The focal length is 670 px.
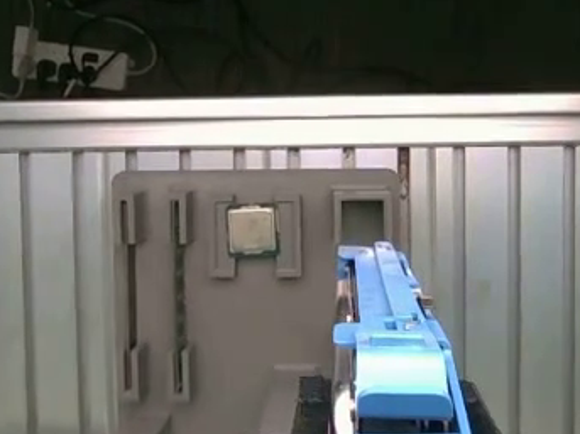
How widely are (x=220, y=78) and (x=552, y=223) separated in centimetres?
93.3

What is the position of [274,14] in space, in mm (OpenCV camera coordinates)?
(-30, -396, 1281)

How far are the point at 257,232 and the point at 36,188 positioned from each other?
0.171 metres

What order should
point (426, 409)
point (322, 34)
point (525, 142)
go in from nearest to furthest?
1. point (426, 409)
2. point (525, 142)
3. point (322, 34)

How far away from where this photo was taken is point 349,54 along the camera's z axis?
4.205 feet

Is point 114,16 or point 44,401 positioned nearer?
point 44,401

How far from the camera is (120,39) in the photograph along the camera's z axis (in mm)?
1311

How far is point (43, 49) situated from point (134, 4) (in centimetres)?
20.1

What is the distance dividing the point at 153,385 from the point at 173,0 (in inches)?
38.27

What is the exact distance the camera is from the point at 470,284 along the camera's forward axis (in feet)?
1.600

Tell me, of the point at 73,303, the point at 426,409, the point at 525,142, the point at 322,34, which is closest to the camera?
the point at 426,409

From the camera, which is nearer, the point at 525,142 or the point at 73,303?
the point at 525,142

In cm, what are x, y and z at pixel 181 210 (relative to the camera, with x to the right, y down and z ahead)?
(-7.4, -0.5, 46.5)

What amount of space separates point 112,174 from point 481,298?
0.285m

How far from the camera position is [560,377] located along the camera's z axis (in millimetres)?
491

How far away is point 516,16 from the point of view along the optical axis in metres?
1.252

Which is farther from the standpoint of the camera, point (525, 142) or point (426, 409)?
point (525, 142)

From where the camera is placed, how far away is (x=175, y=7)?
129.5cm

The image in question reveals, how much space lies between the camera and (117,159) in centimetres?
49.6

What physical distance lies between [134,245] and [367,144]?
0.599 ft

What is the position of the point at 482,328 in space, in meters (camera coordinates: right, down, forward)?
(0.141, 0.081, 0.491)

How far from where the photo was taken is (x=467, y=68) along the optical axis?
4.173 feet

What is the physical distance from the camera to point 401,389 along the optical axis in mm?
121
